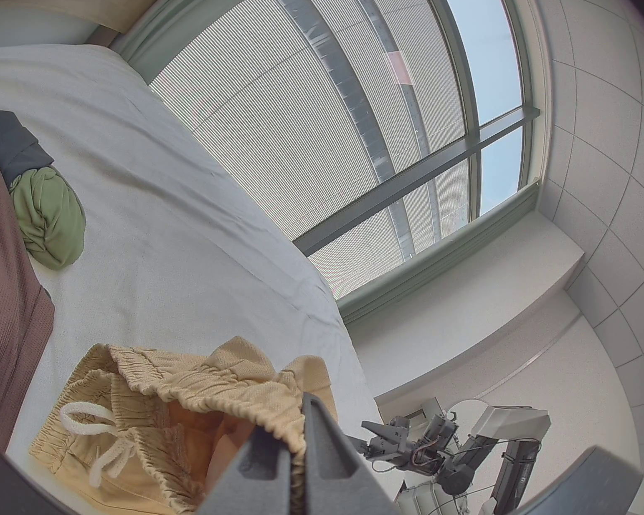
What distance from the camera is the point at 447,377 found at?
1.915m

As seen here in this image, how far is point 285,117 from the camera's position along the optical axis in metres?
1.063

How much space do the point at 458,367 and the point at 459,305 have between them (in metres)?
0.693

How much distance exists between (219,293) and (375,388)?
1.928 meters

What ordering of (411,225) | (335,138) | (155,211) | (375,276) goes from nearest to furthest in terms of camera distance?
(155,211) < (335,138) < (411,225) < (375,276)

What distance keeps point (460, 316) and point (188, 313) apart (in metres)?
2.238

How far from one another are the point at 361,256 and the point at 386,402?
1502 mm

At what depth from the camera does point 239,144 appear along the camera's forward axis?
3.489 feet

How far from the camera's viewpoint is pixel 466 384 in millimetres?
1863

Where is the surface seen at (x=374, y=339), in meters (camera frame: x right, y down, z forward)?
(0.542, 0.799, 2.057)

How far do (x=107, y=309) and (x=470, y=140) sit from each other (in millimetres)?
2151

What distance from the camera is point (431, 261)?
1.946 metres

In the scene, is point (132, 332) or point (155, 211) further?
point (155, 211)

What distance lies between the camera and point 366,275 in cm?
198.1

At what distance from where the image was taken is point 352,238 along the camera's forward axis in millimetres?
1653

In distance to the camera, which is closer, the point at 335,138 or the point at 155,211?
the point at 155,211

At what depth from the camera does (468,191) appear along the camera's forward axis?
1.802 meters

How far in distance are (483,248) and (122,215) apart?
277.8cm

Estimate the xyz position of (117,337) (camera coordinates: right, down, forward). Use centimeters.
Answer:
(-23.1, 8.7, 16.9)

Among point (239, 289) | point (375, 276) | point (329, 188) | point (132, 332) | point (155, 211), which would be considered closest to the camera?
point (132, 332)

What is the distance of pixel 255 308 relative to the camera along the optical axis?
50.2 cm

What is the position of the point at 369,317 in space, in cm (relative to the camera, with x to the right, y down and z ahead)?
(49.5, 60.8, 216.3)

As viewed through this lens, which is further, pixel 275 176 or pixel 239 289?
pixel 275 176
